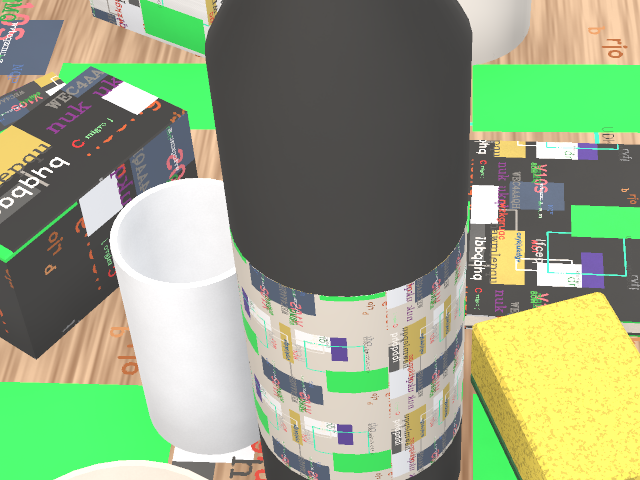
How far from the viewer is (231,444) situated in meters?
0.616

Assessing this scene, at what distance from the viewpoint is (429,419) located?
53.8 cm

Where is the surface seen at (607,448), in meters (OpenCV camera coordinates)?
(0.118, 0.086, 0.561)

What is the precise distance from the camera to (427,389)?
52.4 cm

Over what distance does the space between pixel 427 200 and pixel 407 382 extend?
0.293ft

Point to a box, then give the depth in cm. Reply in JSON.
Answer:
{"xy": [77, 198], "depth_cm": 64.1}

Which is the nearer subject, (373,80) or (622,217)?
(373,80)

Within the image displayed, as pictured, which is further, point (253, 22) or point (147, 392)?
point (147, 392)

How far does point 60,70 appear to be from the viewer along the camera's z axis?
0.828 m

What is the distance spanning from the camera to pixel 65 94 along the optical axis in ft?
2.284

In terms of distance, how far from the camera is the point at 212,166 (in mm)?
758

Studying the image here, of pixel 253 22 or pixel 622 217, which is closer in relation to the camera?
pixel 253 22

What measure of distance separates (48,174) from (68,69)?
0.191 meters

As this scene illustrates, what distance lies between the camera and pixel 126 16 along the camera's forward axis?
2.773ft

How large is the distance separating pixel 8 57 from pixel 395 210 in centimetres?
46.0

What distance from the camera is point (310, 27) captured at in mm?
410

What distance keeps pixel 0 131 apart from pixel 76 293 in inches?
4.58

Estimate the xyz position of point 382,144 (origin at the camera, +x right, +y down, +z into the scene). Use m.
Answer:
(0.019, -0.030, 0.426)
